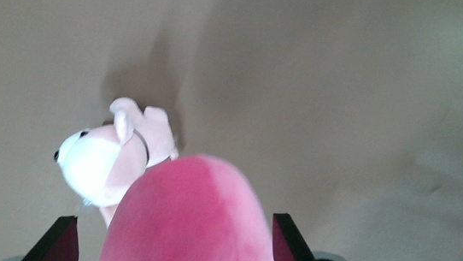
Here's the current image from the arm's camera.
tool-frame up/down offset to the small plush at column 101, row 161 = down by 4.5 centimetres
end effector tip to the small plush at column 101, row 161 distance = 26.6 centimetres
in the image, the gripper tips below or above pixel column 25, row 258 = above
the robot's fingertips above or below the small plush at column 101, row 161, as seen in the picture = below
